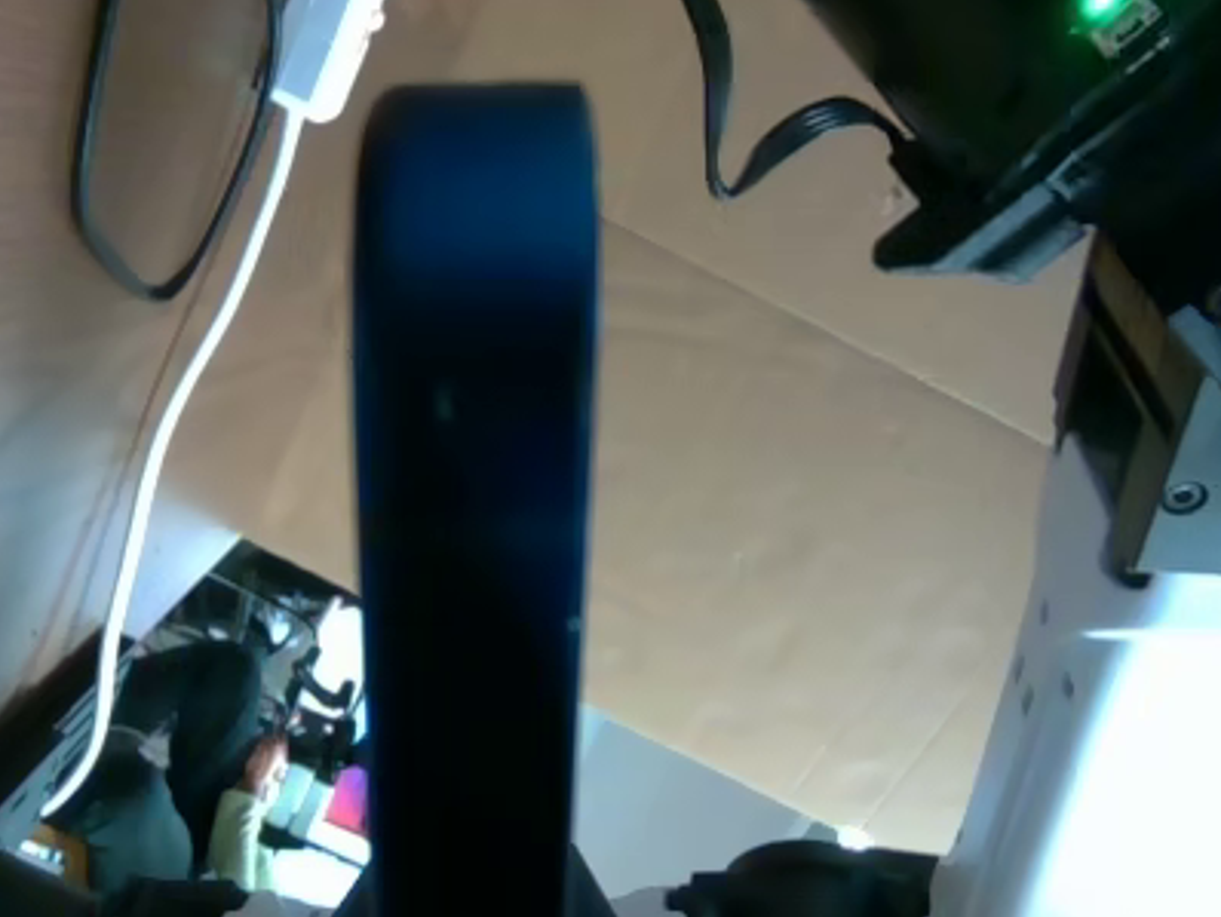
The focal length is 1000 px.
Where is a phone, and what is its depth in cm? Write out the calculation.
Position in the image: (473, 510)
Opposite edges: (364, 582), (585, 588)
Size in pixels = sqrt((585 - 364)^2 + (588 - 582)^2) = 221 px
True size ≈ 1.1 cm
Distance = focal length * true size / size in pixels = 1000 * 1.1 / 221 = 5.0 cm
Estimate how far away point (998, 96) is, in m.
0.14
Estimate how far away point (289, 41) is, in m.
0.39
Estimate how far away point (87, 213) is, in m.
0.32
